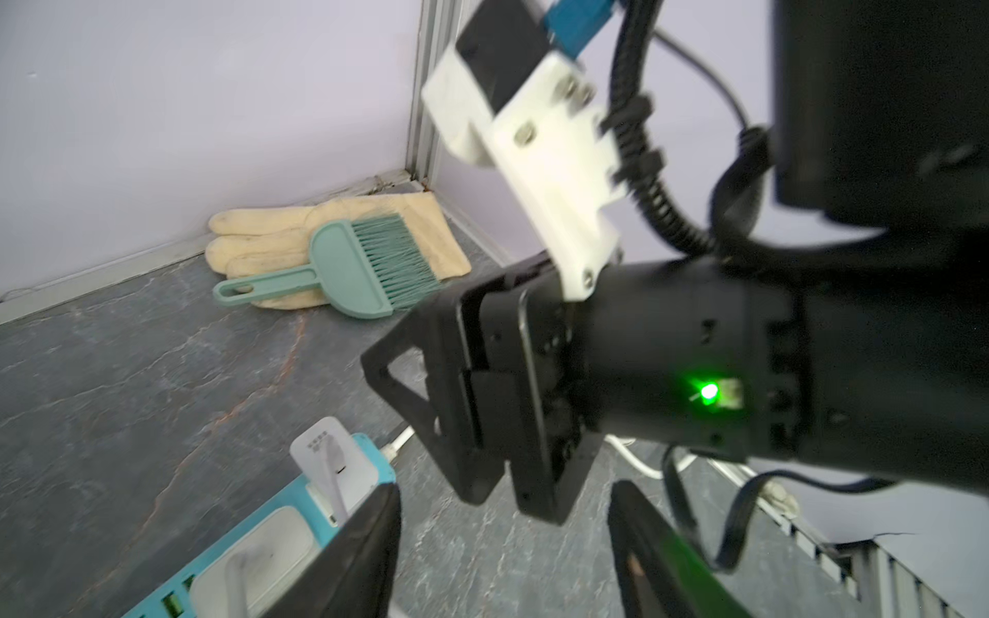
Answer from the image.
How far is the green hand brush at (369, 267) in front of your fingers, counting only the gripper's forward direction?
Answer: Roughly 28.6 cm
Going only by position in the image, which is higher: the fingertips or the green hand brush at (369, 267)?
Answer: The green hand brush at (369, 267)
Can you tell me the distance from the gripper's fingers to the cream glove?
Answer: Roughly 36.1 cm
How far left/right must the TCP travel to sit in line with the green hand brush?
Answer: 13.6 cm left
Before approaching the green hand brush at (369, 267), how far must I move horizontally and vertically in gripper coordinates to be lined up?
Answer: 13.6 cm left / 4.6 cm down
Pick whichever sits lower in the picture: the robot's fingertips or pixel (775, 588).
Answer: Pixel (775, 588)
